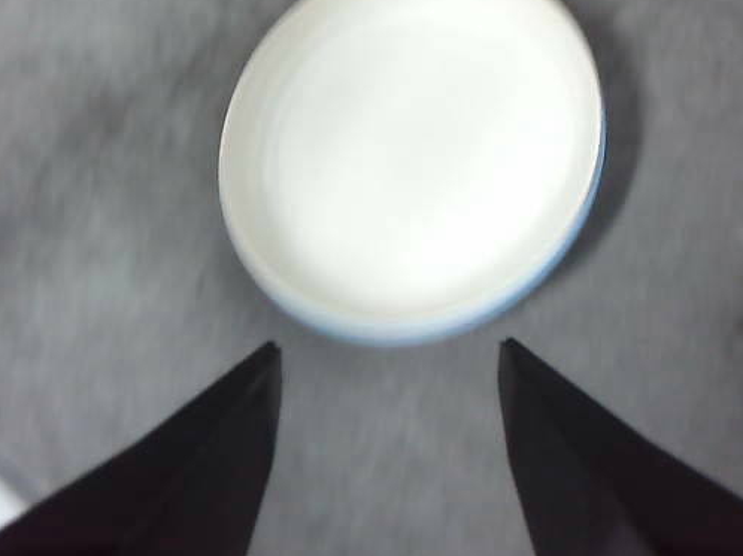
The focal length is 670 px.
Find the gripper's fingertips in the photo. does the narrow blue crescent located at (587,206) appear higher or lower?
higher
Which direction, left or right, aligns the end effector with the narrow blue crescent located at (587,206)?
right
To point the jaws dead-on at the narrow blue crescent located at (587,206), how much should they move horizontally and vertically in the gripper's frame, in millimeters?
right 86 mm and down 35 mm
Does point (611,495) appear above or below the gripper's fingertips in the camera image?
below
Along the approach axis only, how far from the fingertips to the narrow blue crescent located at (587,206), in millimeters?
166 mm
